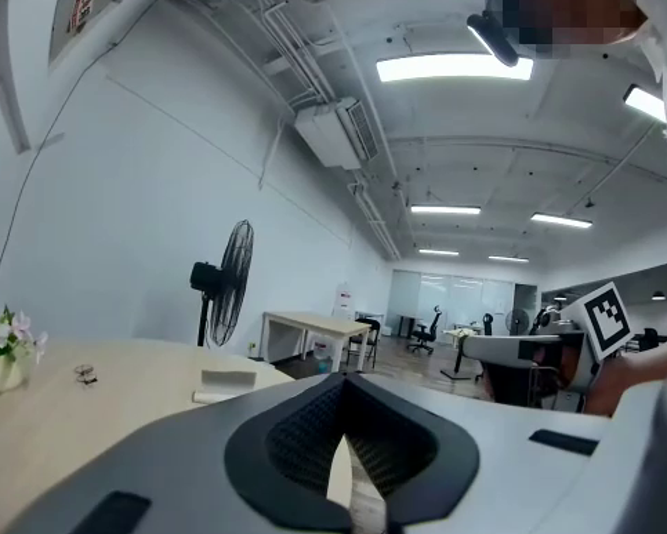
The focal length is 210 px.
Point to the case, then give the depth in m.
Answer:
(228, 389), 0.504 m

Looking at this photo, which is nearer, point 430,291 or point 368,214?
point 368,214

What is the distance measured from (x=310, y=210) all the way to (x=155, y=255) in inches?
82.81

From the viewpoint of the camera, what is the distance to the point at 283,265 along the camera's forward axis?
258.1cm

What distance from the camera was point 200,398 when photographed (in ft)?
1.417

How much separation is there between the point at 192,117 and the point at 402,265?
5599 millimetres

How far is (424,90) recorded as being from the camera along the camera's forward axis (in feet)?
6.236

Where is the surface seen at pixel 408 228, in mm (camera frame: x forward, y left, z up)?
(6014, -2245, 1176)

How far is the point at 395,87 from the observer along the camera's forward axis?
1976 mm

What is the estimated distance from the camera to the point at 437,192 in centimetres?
424.9

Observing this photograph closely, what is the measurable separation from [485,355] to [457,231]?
6.456 m

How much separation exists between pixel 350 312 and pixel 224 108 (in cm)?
366.2

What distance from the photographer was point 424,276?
5.566 metres

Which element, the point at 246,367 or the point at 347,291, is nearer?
the point at 246,367

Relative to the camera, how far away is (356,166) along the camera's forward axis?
109.04 inches

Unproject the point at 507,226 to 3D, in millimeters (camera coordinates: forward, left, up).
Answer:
(4769, -4884, 1147)

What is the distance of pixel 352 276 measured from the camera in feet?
15.084

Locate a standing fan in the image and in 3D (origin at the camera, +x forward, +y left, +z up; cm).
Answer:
(228, 287), at (116.0, 61.9, -12.1)

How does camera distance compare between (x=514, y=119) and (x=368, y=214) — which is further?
(x=368, y=214)
